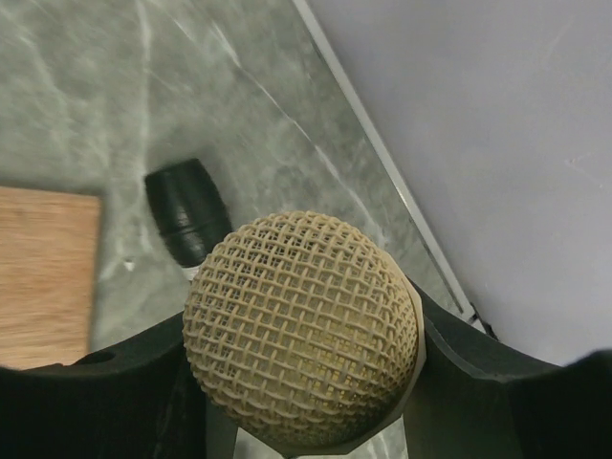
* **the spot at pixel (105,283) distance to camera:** 0.278 m
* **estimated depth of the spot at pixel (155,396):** 0.066 m
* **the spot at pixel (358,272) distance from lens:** 0.083 m
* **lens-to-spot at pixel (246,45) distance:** 0.297 m
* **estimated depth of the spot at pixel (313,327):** 0.078 m
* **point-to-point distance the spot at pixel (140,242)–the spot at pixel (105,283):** 0.033 m
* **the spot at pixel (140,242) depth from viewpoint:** 0.284 m
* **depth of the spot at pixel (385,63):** 0.315 m
